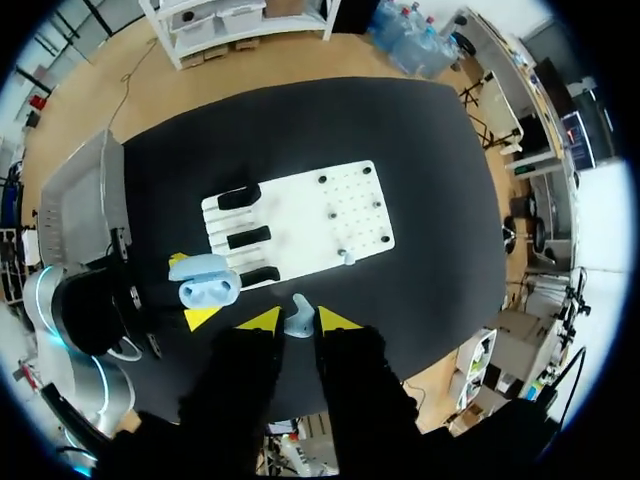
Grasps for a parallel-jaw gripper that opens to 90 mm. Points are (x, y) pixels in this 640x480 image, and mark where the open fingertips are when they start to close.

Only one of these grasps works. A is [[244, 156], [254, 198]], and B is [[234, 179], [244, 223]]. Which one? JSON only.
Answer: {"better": "B", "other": "finger_hits_object"}

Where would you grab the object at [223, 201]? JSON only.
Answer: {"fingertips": [[238, 186], [245, 215]]}

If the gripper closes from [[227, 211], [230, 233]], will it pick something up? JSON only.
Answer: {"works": false, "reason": "finger_hits_object"}

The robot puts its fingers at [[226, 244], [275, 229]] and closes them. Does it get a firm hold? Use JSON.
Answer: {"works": true}

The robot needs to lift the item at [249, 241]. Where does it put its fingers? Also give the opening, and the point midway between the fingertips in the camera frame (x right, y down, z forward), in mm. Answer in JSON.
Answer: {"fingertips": [[247, 224], [254, 250]], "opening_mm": 41, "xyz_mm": [-86, 6, 314]}

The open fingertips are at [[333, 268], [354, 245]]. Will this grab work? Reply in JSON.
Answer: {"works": true}

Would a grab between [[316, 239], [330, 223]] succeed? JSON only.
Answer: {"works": false, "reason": "misses"}

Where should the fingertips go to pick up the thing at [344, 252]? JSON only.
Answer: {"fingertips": [[333, 256], [356, 255]]}

